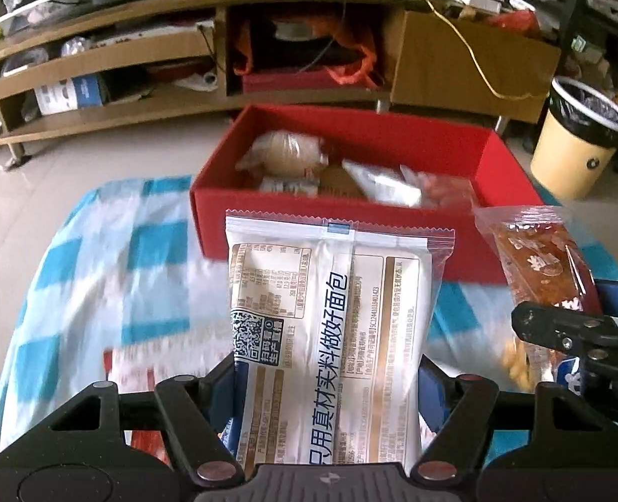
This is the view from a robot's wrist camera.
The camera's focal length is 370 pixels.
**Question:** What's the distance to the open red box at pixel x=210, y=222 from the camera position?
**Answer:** 0.273 metres

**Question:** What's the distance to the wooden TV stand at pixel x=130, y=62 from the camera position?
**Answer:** 0.696 metres

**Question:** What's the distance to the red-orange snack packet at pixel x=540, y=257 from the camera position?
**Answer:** 0.160 metres

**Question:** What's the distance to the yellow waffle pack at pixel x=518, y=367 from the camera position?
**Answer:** 0.227 metres

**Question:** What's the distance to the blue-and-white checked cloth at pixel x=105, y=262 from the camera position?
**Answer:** 0.295 metres

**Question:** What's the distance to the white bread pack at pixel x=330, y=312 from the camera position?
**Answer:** 0.137 metres

